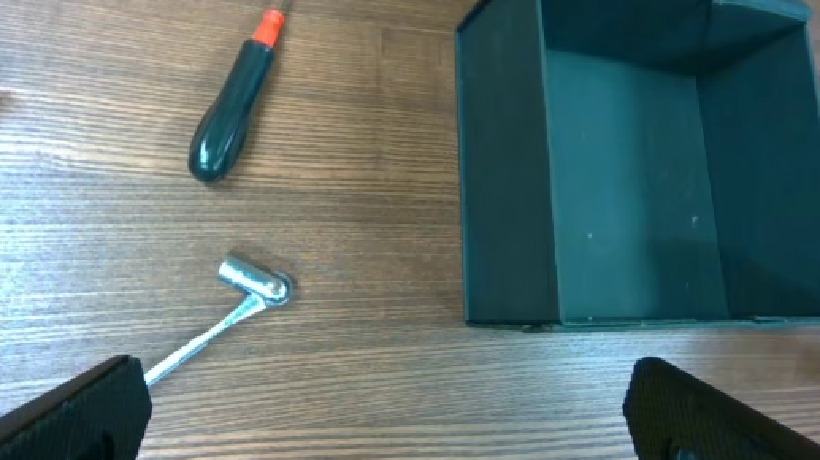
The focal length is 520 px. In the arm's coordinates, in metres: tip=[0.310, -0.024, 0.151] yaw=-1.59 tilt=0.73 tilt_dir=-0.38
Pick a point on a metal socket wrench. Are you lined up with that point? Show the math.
Metal socket wrench: pixel (265, 286)
Spot straight below the gripper: (285, 339)
Error right in the picture ≈ -0.011 m
Error up in the picture ≈ 0.025 m
Picture right, in the arm's axes = (cos(yaw), sin(yaw)) = (cos(-1.59), sin(-1.59)) = (-0.019, -1.000)
Picture up, in the arm's axes = (-sin(yaw), cos(yaw)) = (1.000, -0.019)
Move = error right × picture right + error up × picture up = -0.011 × (-0.019, -1.000) + 0.025 × (1.000, -0.019) = (0.025, 0.011) m
Target = tip + move = (0.310, -0.024) + (0.025, 0.011) = (0.335, -0.013) m
Distance to move = √(0.025² + 0.011²) = 0.027 m
Lined up (within 0.02 m)? 0.027 ≥ 0.02, so no
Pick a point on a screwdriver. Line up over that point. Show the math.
Screwdriver: pixel (219, 140)
Spot straight below the gripper: (285, 339)
Error right in the picture ≈ -0.037 m
Error up in the picture ≈ 0.090 m
Picture right, in the arm's axes = (cos(yaw), sin(yaw)) = (cos(-1.59), sin(-1.59)) = (-0.019, -1.000)
Picture up, in the arm's axes = (-sin(yaw), cos(yaw)) = (1.000, -0.019)
Move = error right × picture right + error up × picture up = -0.037 × (-0.019, -1.000) + 0.090 × (1.000, -0.019) = (0.091, 0.035) m
Target = tip + move = (0.310, -0.024) + (0.091, 0.035) = (0.401, 0.011) m
Distance to move = √(0.091² + 0.035²) = 0.097 m
Lined up before moving (within 0.02 m)? 0.097 ≥ 0.02, so no
